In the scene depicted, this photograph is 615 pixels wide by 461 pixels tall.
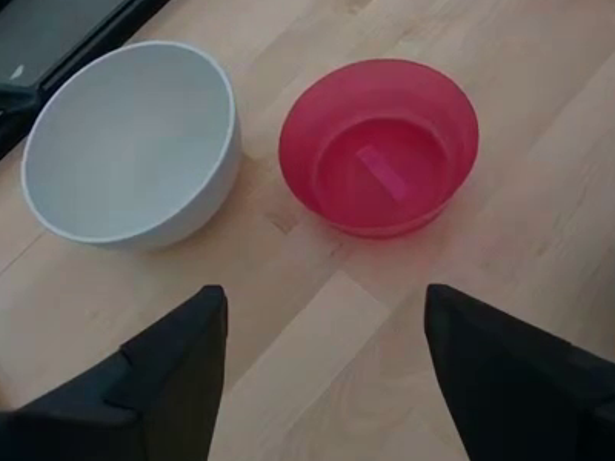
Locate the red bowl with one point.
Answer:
[378,146]

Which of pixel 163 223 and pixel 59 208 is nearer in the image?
pixel 163 223

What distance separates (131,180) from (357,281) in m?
0.196

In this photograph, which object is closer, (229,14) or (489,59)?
(489,59)

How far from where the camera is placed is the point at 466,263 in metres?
0.304

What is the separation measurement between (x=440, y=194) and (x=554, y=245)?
0.234 feet

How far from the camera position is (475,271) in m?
0.301

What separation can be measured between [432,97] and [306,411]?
20.8cm

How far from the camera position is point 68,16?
166.7cm

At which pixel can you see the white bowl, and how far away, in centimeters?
[131,140], 37.7 centimeters

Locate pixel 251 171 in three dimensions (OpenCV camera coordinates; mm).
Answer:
(-41, -43, 363)

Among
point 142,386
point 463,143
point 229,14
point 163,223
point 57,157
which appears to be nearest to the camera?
point 142,386

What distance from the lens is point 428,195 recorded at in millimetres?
323

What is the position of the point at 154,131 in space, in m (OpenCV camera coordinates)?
(-0.120, -0.077, 0.382)

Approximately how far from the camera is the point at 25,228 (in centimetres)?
39.0

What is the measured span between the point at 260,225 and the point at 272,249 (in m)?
0.021

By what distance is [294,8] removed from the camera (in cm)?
41.6

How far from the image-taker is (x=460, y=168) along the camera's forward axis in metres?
0.309

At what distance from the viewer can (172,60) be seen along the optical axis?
0.336m
